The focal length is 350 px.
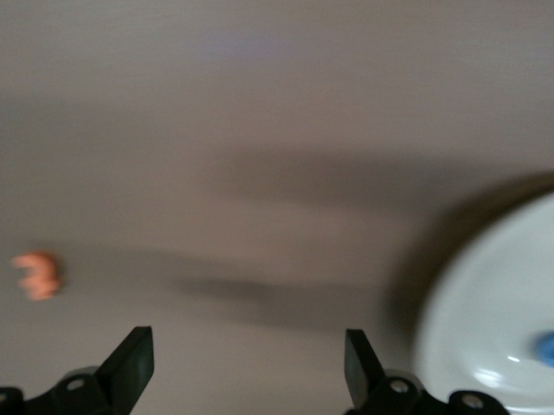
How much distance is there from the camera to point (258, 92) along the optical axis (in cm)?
18.4

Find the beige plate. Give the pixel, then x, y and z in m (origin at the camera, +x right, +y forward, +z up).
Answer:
(489, 327), at (0.138, 0.224, -0.078)

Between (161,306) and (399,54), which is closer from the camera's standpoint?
(399,54)

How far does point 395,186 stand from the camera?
0.650 ft

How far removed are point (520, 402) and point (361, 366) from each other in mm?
207

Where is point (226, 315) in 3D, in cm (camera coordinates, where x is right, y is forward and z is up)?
(-3.3, 22.7, -7.1)

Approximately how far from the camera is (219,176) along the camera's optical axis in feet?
0.650

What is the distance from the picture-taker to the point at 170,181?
199 millimetres

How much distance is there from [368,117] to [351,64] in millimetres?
29

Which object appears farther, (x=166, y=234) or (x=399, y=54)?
(x=166, y=234)

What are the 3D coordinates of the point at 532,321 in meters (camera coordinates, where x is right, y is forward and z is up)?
(0.165, 0.223, -0.074)

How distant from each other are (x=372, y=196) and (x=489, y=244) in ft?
0.252

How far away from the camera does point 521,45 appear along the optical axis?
175 mm

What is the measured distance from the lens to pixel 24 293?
8.82 inches

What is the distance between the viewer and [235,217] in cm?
20.6

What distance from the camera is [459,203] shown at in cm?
20.0

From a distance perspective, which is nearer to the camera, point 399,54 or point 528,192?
point 399,54

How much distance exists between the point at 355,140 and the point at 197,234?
107mm
